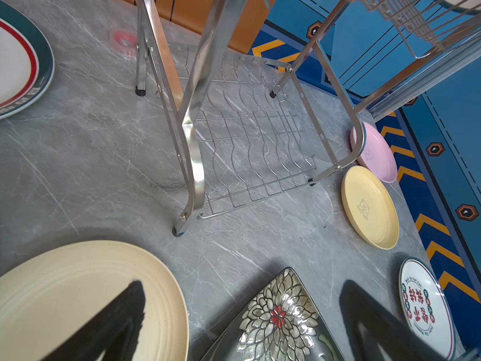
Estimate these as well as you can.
Input: Between the round cream plate @ 23,316 and the teal-rimmed plate @ 7,54, which object is the closer one to the gripper's fingertips?
Output: round cream plate
Input: Answer up or down. In the frame, which way is the dish rack @ 240,144 from the teal-rimmed plate @ 7,54?
Output: down
Input: For the teal-rimmed plate @ 7,54, the stationary target, which direction must the dish rack @ 240,144 be moved horizontally in the image?
Output: left
